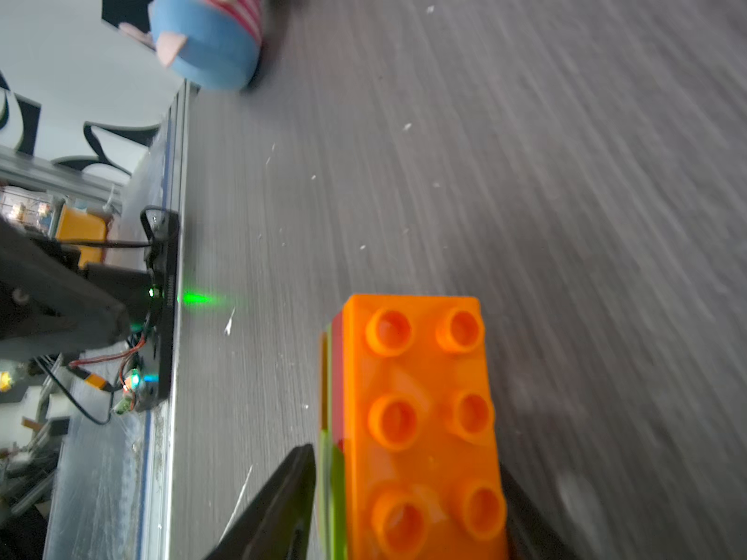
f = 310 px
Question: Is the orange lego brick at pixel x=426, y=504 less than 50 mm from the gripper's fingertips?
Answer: Yep.

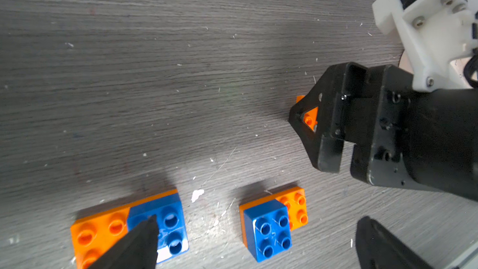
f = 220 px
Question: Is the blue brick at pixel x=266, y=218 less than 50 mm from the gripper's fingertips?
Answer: Nope.

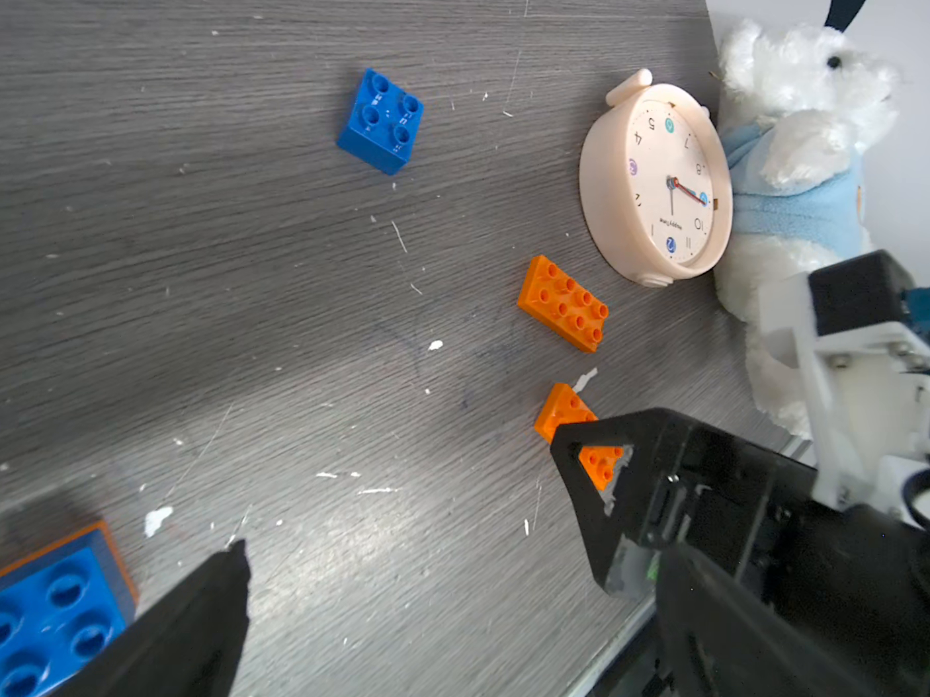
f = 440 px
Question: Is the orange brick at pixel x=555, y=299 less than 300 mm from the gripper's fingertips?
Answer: Yep.

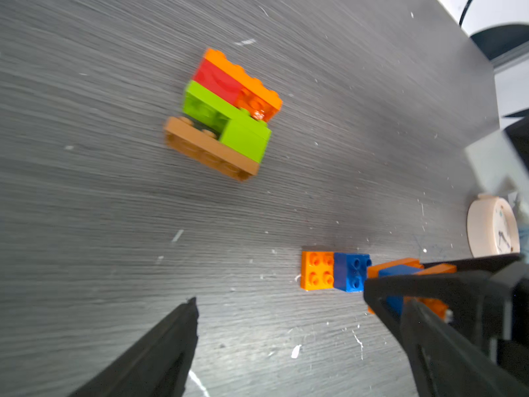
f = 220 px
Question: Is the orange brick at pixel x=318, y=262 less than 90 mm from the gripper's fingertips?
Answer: Nope.

